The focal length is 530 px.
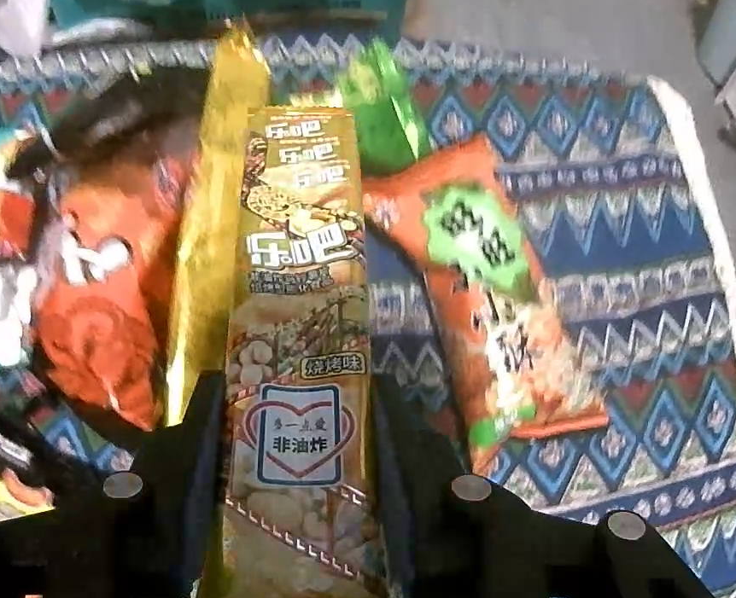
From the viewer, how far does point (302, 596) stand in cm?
8.8

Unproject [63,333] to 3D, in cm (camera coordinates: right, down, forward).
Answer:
(-12.1, 1.6, 18.6)

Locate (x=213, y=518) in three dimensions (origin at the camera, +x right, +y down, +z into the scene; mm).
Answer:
(-29, 44, 96)

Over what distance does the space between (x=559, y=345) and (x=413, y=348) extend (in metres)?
0.077

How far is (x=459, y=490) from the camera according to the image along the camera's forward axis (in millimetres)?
82

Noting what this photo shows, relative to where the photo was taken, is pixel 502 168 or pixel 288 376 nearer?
pixel 288 376

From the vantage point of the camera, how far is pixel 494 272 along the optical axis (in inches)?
9.73

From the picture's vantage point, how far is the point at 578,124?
0.326m

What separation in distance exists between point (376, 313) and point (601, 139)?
0.195 m

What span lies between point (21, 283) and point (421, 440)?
0.812 ft

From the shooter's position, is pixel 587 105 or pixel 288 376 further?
pixel 587 105

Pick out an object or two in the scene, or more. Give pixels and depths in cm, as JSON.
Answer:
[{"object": "long golden snack packet", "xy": [299, 388], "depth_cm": 11.5}, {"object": "plain gold packet", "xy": [218, 217], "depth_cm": 21.8}, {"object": "green label", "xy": [472, 234], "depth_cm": 25.4}, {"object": "green bag", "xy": [384, 107], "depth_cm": 27.0}]

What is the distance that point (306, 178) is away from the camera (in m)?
0.160

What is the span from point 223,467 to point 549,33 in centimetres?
112.7

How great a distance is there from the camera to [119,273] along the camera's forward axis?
19.5 centimetres

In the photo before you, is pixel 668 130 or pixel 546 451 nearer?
pixel 546 451

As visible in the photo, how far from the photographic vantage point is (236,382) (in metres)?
0.115

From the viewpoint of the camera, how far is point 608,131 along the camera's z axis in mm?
321
